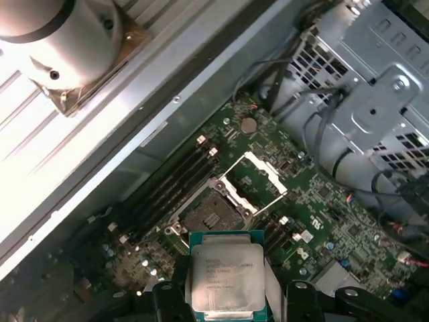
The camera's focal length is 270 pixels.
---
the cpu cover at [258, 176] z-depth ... 32.8 cm
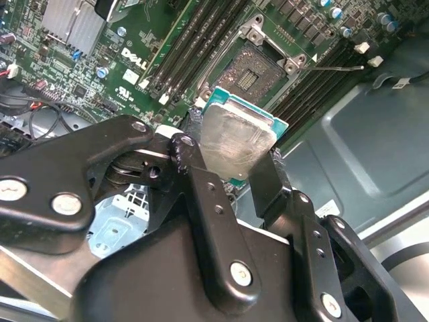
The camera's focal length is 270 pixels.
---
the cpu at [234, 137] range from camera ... 14.4 cm
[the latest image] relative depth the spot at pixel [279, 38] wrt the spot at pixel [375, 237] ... 6.8 cm
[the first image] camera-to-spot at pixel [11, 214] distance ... 35.5 cm
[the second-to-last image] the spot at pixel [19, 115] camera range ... 36.5 cm
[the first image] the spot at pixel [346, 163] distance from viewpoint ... 33.8 cm
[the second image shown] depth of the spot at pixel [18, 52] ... 25.1 cm
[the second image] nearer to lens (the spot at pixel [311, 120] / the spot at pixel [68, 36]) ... the spot at pixel [68, 36]
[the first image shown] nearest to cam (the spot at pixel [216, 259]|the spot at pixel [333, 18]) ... the spot at pixel [216, 259]
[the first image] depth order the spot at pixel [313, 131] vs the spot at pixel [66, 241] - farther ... the spot at pixel [313, 131]
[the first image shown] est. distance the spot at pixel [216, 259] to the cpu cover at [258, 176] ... 18.4 cm
